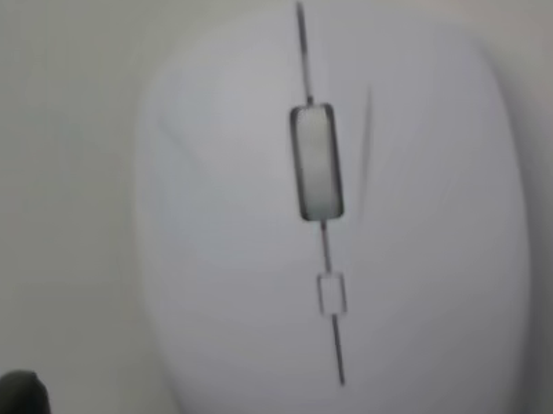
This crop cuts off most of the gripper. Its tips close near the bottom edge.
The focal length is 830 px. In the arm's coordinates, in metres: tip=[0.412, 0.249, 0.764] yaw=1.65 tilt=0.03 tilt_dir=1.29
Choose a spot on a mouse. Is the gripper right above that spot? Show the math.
Mouse: at (328, 246)
Going straight down, the gripper lands at: (316, 399)
Offset right in the image ≈ 0.002 m
Offset up in the image ≈ 0.024 m
Image right, in the arm's axes = (cos(yaw), sin(yaw)) = (cos(1.65), sin(1.65)) = (-0.079, 0.997)
Image up, in the arm's axes = (-sin(yaw), cos(yaw)) = (-0.997, -0.079)
Move = offset right × image right + offset up × image up = 0.002 × (-0.079, 0.997) + 0.024 × (-0.997, -0.079) = (-0.024, 0.000) m
Goal = tip + move = (0.412, 0.249) + (-0.024, 0.000) = (0.388, 0.249) m
Distance to move = √((-0.024)² + 0.000²) = 0.024 m
Lined up (within 0.02 m)? 0.024 ≥ 0.02, so no
